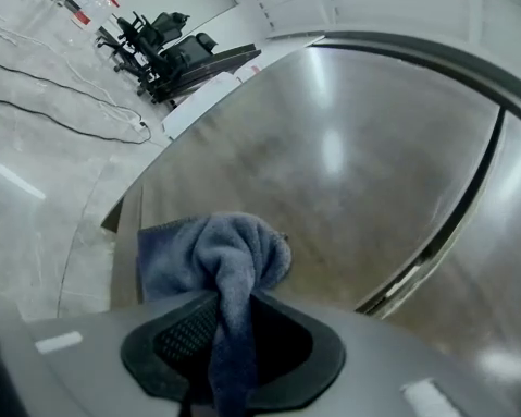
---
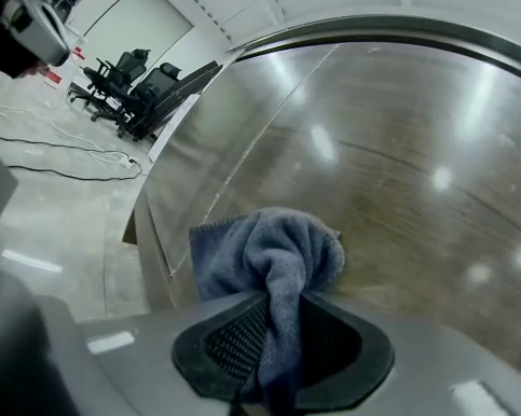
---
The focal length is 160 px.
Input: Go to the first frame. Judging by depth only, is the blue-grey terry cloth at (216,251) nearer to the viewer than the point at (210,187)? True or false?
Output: True
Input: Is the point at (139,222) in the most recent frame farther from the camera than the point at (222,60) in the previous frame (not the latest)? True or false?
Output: False
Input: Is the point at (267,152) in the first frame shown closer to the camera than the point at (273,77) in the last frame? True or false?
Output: True
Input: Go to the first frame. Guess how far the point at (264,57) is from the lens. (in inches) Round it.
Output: 50 inches
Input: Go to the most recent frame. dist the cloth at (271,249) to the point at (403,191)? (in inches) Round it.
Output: 4 inches
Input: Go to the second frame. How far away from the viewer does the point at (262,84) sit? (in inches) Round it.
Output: 10 inches
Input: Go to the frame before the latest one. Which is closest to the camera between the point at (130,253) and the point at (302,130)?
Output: The point at (302,130)
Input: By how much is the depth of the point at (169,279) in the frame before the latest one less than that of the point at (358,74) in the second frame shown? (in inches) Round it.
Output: 1 inch
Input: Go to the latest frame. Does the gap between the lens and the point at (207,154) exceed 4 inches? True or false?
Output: True
